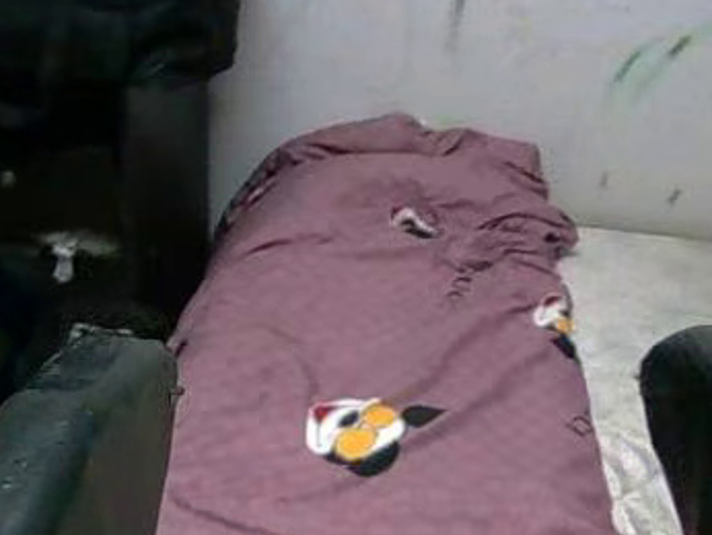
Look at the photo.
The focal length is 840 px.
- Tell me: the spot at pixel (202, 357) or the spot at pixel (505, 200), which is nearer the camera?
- The spot at pixel (202, 357) is in front.
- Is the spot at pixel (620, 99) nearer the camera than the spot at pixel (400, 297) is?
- No
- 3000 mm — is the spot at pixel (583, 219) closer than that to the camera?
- Yes
